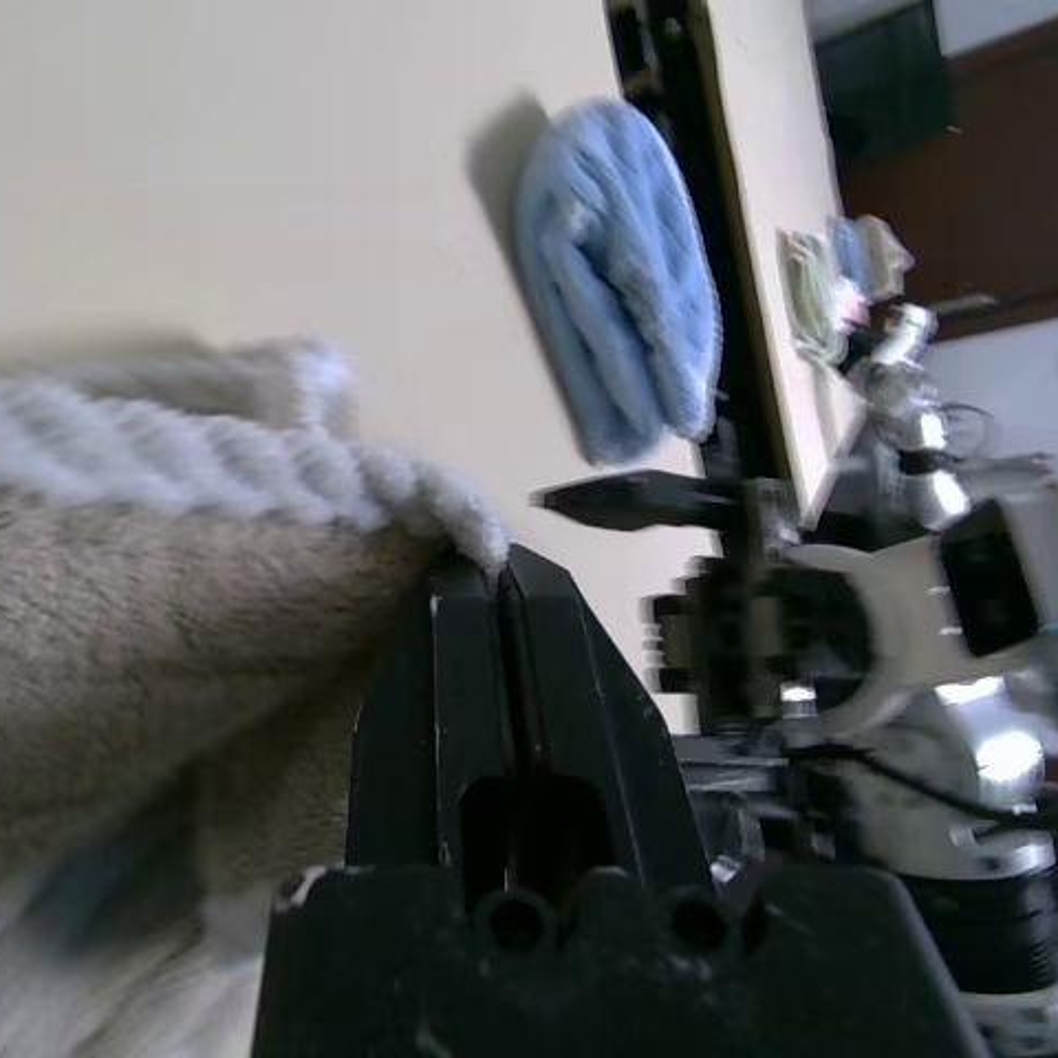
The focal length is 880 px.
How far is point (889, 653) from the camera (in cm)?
26.3
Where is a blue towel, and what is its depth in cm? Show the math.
Position in the image: (622, 298)
Edge pixels: (567, 115), (664, 428)
Size in the image = √((664 − 567)² + (428 − 115)²) = 328 px
Real size ≈ 14.9 cm
Distance from the camera = focal length × real size ÷ size in the image = 880 × 14.9 ÷ 328 = 40.0 cm
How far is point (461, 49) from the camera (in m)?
0.358
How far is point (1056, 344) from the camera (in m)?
2.354
